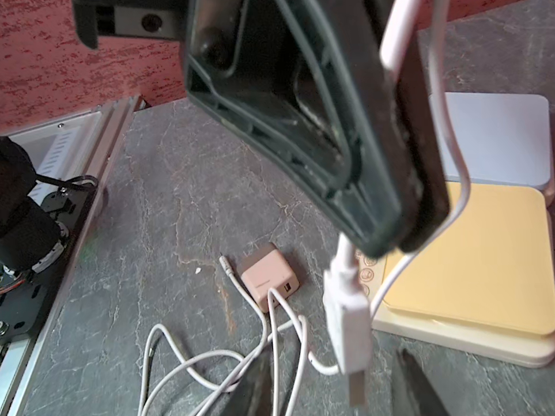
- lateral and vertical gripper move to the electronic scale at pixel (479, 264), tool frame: right: 119 millimeters and down: 115 millimeters
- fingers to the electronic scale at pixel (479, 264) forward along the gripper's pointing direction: 176 millimeters
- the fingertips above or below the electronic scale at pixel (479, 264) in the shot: below
